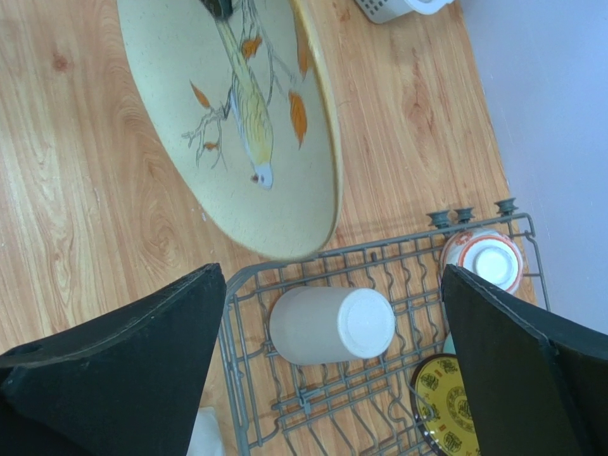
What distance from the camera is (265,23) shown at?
0.579 ft

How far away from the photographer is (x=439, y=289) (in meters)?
0.564

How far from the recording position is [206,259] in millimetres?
443

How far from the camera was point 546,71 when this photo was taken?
0.556 metres

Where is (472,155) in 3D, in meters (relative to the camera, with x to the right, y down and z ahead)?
(0.266, -0.114, 0.624)

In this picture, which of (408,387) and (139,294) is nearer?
(139,294)

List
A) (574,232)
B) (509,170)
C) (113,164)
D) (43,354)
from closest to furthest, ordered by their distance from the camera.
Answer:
(43,354)
(113,164)
(574,232)
(509,170)

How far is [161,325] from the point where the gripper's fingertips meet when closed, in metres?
0.067

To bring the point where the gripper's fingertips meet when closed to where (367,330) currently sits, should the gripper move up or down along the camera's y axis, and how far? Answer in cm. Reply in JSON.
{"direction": "down", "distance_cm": 7.2}

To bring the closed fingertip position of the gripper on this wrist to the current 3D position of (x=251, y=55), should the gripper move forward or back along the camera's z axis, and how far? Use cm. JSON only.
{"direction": "forward", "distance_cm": 5.1}

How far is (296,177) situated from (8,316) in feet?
1.026

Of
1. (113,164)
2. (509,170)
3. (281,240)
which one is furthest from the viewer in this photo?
(509,170)

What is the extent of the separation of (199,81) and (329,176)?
13.0 cm

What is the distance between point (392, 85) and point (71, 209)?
431mm

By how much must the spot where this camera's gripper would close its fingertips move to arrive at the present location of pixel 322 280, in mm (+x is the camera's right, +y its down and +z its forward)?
(12, 47, 345)

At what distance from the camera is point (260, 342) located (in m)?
0.454

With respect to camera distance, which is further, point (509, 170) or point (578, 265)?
point (509, 170)

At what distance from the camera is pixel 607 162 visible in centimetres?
51.0

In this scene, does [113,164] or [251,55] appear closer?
[251,55]

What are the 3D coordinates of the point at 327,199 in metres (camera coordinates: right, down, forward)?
(0.011, -0.013, 0.188)

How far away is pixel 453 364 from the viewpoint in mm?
476

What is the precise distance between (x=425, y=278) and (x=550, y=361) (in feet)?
1.650

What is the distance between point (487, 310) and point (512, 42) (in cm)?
63.4

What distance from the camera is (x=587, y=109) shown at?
1.700ft

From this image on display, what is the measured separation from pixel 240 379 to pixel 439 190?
14.75 inches

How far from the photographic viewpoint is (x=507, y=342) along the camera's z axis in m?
0.091

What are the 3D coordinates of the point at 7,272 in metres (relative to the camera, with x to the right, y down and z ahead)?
(-0.257, 0.038, 0.373)
